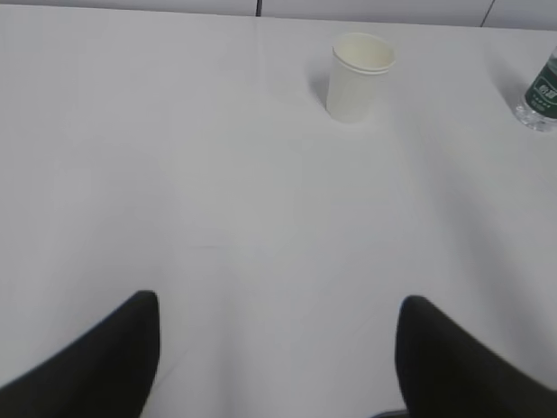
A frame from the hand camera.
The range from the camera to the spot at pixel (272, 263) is 398 millimetres.
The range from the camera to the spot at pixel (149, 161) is 457 millimetres.
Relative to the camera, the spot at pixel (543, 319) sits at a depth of 395 millimetres.
